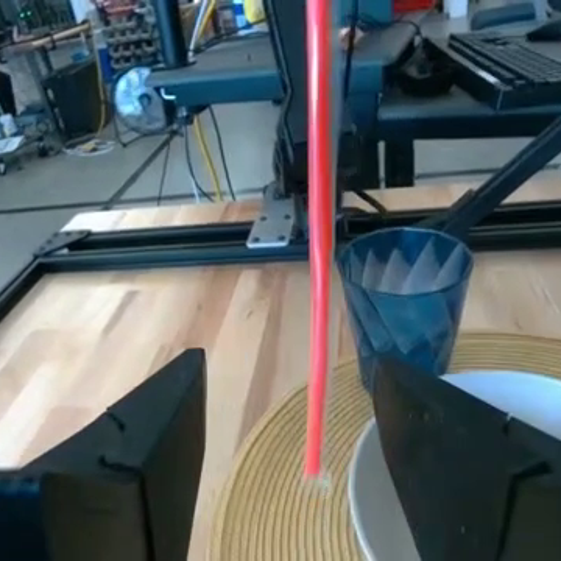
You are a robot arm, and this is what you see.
How far am I from the blue faceted cup seen at x=405, y=265, measured at the fingertips? Answer: Distance is 0.305 m.
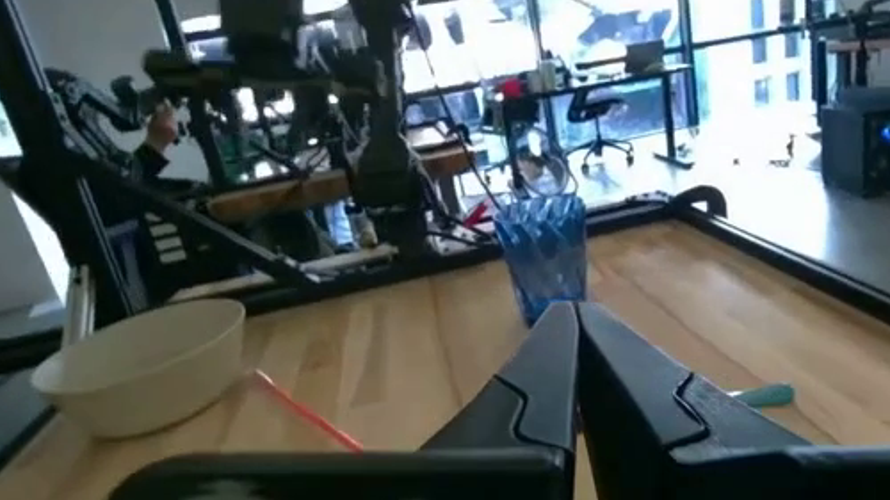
How far am I from the cup seen at x=540, y=223, measured at the fingertips? Answer: Distance is 0.423 m.
